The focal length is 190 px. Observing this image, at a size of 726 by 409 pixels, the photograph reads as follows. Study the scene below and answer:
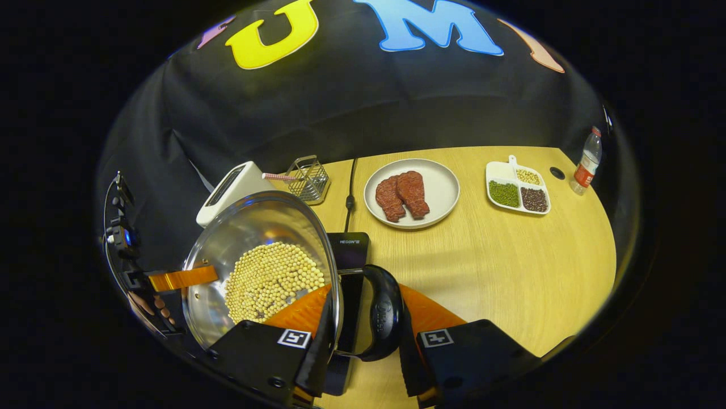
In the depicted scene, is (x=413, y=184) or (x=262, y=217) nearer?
(x=262, y=217)

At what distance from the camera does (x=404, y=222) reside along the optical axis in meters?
0.342

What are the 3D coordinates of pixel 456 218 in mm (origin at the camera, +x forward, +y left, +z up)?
(316, -176, -22)

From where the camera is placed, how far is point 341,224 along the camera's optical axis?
382mm

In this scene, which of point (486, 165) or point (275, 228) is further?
point (486, 165)

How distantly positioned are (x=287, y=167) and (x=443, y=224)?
0.515 m

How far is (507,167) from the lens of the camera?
0.335 meters

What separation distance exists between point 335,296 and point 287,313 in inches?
1.30

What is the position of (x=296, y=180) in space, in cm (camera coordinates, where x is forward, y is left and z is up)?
(38.8, 15.4, 7.3)

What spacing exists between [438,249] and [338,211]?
232mm

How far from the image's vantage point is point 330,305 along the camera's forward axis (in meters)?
0.095

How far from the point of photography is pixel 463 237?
11.34 inches

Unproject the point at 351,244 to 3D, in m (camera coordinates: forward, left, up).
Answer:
(0.272, 0.020, -0.062)

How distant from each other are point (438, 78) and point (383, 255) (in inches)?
19.26

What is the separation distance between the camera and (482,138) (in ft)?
1.378

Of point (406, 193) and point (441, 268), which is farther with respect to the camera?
point (406, 193)

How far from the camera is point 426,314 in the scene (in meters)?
0.085

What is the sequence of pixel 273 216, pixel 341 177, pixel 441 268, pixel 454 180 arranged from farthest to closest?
pixel 341 177, pixel 454 180, pixel 441 268, pixel 273 216

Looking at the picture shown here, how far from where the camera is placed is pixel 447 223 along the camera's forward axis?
31.7 centimetres

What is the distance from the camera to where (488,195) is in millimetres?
304

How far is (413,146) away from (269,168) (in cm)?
47.5

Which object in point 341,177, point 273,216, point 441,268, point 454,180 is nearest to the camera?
point 273,216

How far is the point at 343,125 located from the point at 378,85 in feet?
0.545
